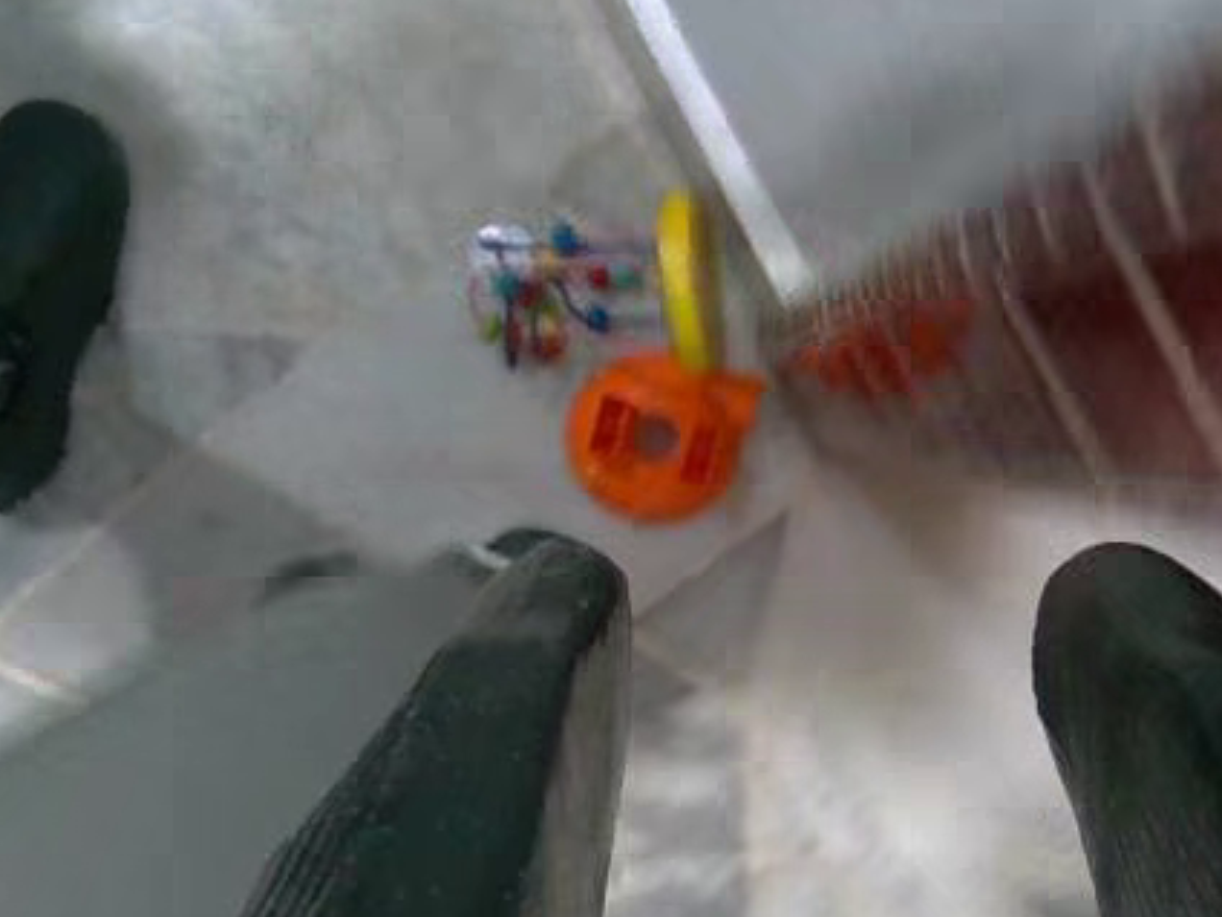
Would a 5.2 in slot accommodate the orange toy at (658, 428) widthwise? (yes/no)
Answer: yes
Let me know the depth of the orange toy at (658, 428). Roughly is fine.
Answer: Roughly 62 cm.
